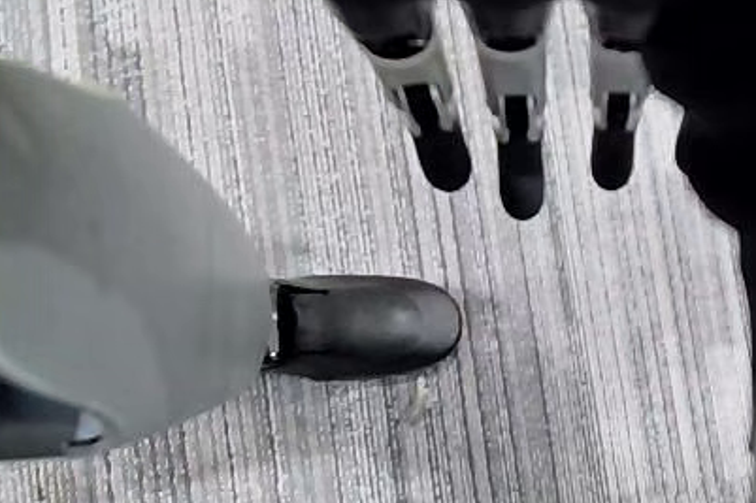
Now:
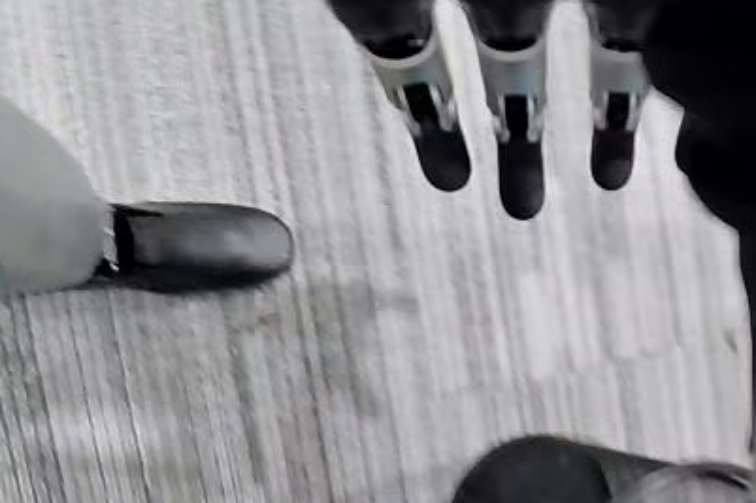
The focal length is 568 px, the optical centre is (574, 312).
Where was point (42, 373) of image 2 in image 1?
[191, 475]
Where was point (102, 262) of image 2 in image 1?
[266, 354]
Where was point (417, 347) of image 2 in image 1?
[591, 439]
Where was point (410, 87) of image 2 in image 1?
on the gripper
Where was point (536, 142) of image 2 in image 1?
on the gripper
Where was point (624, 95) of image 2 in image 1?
on the gripper
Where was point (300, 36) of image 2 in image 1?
hidden
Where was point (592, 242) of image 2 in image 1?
out of view
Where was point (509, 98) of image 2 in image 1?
on the gripper
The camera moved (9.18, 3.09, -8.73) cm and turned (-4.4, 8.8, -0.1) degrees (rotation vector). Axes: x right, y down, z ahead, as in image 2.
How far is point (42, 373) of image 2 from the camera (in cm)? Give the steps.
Match in image 1: (191, 475)
Lens distortion: small
Without the rotation = (191, 475) rotated by (4.4, -8.8, 0.1) degrees = (58, 445)
Disparity in y = 445 - 373 = 72 px
Pixels from centre = 445 - 312 = 133 px
Depth = (focal length × move down - pixels from centre × move ahead) / disparity = (568 × 3.09 - 133 × (-8.73)) / 72 = (1755.12 - (-1161.09)) / 72 = 2916.21 / 72 = 40.5 cm
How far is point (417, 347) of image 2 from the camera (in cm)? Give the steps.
Match in image 1: (591, 439)
Lens distortion: small
Without the rotation = (591, 439) rotated by (4.4, -8.8, 0.1) degrees = (504, 395)
Disparity in x = 504 - 417 = 87 px
Pixels from centre = 504 - 574 = -70 px
Depth = (focal length × move right - pixels from centre × move ahead) / disparity = (568 × 9.18 - (-70) × (-8.73)) / 87 = (5214.24 - 611.1) / 87 = 4603.14 / 87 = 52.9 cm
